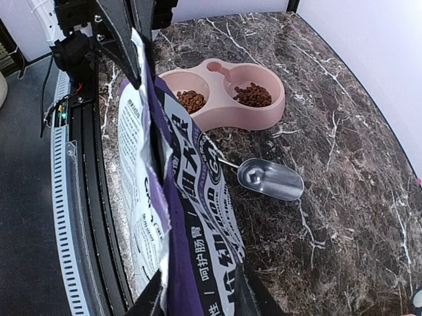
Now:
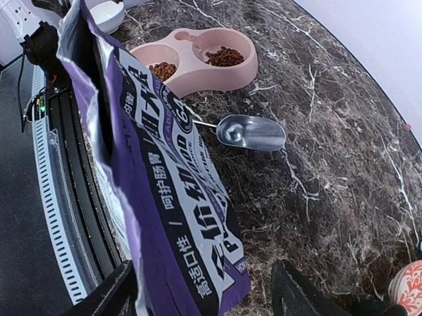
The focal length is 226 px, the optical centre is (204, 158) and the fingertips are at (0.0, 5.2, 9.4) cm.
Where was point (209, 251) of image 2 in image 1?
[232, 313]
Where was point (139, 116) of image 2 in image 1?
[180, 177]
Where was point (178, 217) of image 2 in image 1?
[211, 287]
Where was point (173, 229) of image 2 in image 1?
[207, 298]
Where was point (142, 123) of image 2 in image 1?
[182, 184]
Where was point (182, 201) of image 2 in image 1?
[216, 270]
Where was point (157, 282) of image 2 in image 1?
out of view
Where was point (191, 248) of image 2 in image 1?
[219, 313]
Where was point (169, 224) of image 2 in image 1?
[204, 294]
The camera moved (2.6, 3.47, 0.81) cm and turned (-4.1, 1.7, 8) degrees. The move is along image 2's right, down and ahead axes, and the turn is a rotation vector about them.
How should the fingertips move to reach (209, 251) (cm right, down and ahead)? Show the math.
In image 1: (232, 313)
Lens distortion: too large to triangulate
Estimated depth ≈ 13.4 cm
Right of the camera ≈ 0.3 cm
Down from the camera ≈ 5.9 cm
From the fingertips = (right, down, depth) − fingertips = (0.3, 5.9, 13.4) − (0.0, 5.2, 9.4) = (0.3, 0.7, 4.0) cm
Is that point where the fingertips would close? no
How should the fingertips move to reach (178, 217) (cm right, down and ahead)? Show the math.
In image 1: (211, 287)
Lens distortion: too large to triangulate
Estimated depth ≈ 12.1 cm
Right of the camera = (x − centre x) × depth ÷ focal length = (178 − 204) × 12.1 ÷ 226 = -1.4 cm
Down from the camera = (y − centre y) × depth ÷ focal length = (217 − 158) × 12.1 ÷ 226 = 3.2 cm
From the fingertips = (right, down, depth) − fingertips = (-1.4, 3.2, 12.1) − (0.0, 5.2, 9.4) = (-1.4, -2.0, 2.7) cm
Is that point where the fingertips would close? no
